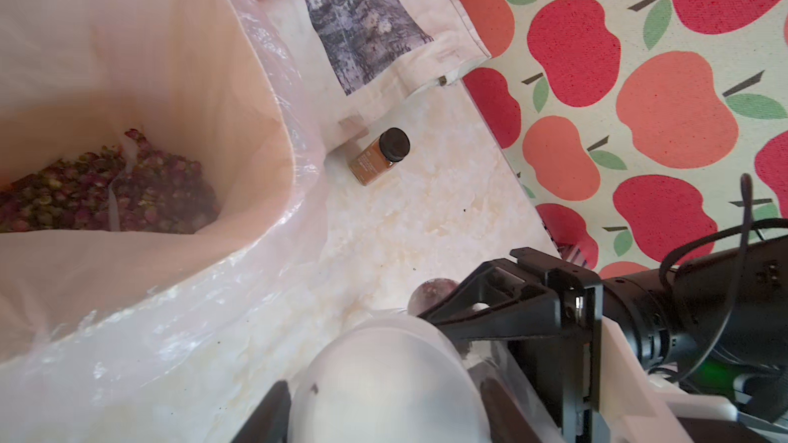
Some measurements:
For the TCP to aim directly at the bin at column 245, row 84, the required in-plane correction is 3.5 inches to the left and 2.2 inches up.
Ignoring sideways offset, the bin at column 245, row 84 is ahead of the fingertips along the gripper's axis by 6.3 inches.
